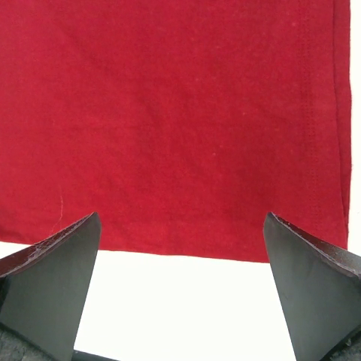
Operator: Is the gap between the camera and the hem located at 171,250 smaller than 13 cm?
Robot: no
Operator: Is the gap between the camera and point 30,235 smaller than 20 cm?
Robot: no
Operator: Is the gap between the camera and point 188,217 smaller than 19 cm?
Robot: no
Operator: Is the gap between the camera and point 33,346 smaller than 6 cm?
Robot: no
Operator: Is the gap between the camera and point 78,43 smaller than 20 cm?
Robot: no
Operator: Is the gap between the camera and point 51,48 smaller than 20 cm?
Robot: no
